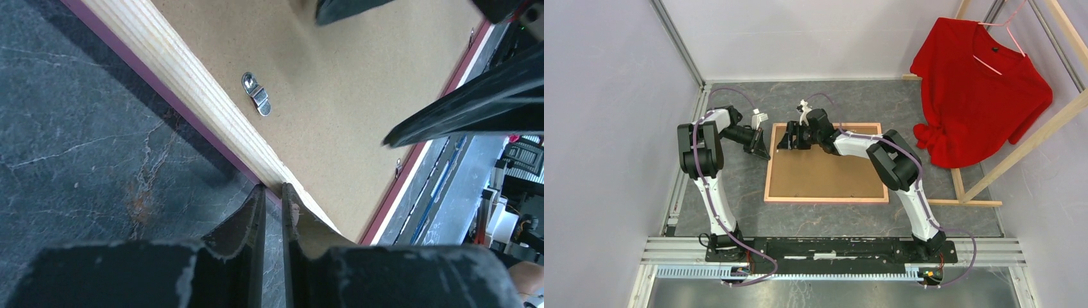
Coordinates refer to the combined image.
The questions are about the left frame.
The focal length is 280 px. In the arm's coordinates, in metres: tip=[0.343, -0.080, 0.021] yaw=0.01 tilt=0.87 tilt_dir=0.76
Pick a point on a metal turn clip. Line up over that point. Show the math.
Metal turn clip: pixel (256, 94)
Where the gripper would land: (258, 182)
Offset right in the picture ~ -0.001 m
Offset up in the picture ~ 0.049 m
Picture right, in the arm's axes = (cos(yaw), sin(yaw)) = (cos(0.01), sin(0.01)) = (1.000, 0.010)
Picture up, in the arm's axes = (-sin(yaw), cos(yaw)) = (-0.010, 1.000)
Move = offset right * picture right + offset up * picture up = -0.001 * (1.000, 0.010) + 0.049 * (-0.010, 1.000) = (-0.001, 0.049) m
Goal = tip + move = (0.343, -0.080) + (-0.001, 0.049) = (0.342, -0.031) m
Length of the move = sqrt((-0.001)**2 + 0.049**2) = 0.049 m
Lined up before moving (within 0.02 m)? 0.049 >= 0.02, so no
